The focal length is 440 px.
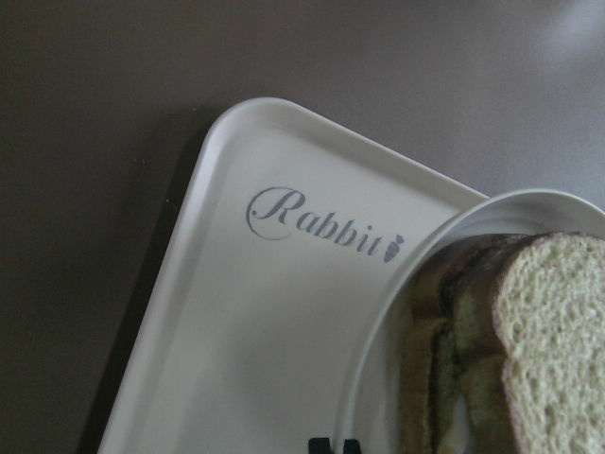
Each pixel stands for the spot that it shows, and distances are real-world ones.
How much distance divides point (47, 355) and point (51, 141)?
0.09m

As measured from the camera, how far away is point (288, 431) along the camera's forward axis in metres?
0.21

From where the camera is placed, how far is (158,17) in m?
0.20

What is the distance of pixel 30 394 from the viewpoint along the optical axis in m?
0.17

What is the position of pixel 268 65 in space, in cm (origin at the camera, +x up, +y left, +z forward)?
(8.2, 1.7, 22.1)

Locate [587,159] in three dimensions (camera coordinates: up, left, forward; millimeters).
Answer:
(51, -205, 316)

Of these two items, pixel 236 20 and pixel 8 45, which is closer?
pixel 8 45

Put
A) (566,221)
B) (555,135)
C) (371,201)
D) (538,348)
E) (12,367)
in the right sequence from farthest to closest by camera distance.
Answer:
(555,135)
(371,201)
(566,221)
(12,367)
(538,348)

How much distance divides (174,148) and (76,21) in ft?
0.22

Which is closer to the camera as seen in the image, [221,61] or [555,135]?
[221,61]

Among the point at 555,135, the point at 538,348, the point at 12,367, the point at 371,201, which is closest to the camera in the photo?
the point at 538,348

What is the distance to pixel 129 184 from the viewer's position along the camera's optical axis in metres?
0.19

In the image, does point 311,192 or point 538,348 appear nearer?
point 538,348

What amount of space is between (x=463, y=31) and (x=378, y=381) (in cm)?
22.7

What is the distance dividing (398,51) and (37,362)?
0.24 m

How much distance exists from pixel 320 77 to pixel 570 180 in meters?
0.20

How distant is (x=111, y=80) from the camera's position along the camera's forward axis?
19.0cm

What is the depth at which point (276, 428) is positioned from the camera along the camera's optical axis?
0.674 feet

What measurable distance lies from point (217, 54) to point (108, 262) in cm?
10.9

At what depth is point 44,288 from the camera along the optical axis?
6.86 inches

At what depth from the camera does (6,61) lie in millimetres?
175

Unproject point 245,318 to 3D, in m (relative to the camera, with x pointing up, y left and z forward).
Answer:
(-0.041, 0.027, 0.204)

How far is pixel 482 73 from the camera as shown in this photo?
0.922 ft
